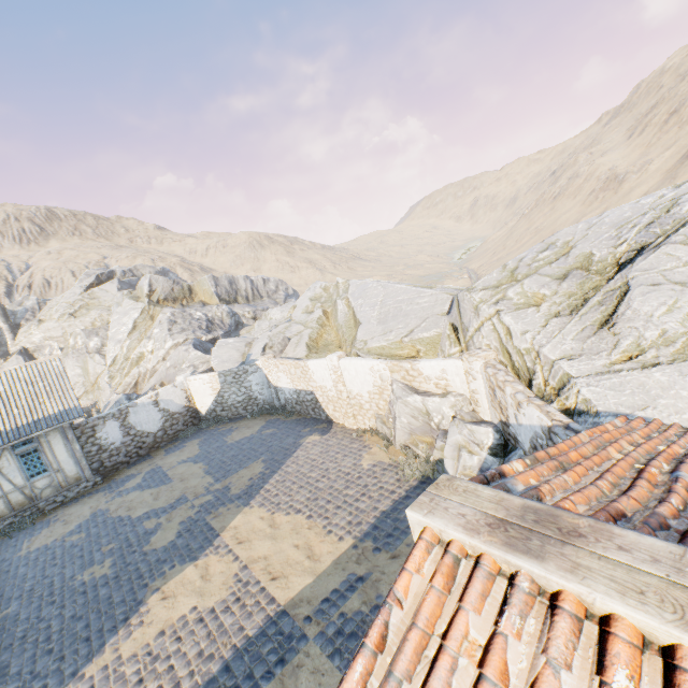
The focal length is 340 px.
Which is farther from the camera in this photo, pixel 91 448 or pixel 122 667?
pixel 91 448

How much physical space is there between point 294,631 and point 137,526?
8.18m

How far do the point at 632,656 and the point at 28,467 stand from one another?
2071cm

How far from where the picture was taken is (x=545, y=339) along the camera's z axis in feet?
27.5

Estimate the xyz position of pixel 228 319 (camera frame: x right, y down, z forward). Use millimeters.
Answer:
(-11957, -2503, 35594)

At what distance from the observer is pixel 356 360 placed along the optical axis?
1328 centimetres

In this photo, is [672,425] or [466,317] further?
[466,317]

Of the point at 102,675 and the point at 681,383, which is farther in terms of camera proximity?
the point at 102,675

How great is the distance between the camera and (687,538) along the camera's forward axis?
172cm

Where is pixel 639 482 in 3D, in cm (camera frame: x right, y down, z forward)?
(208, 97, 243)

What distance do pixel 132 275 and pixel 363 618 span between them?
57.3 m

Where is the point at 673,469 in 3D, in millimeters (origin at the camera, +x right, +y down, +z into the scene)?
(2641, 1004, 2758)

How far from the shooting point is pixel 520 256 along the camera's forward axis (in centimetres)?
1223

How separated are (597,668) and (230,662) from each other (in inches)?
294

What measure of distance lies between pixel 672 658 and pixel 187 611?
939cm

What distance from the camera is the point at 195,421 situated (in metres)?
21.1

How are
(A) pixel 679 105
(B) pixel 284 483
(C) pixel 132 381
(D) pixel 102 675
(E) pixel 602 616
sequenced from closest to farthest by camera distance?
(E) pixel 602 616, (D) pixel 102 675, (B) pixel 284 483, (C) pixel 132 381, (A) pixel 679 105

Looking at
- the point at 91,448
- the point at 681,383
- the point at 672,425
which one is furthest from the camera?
the point at 91,448

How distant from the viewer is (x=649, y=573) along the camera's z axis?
1.46 m

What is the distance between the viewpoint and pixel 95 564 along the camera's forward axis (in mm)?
10383

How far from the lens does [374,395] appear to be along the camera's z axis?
13047 millimetres

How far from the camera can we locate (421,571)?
6.44ft

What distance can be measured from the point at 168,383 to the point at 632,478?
94.9ft
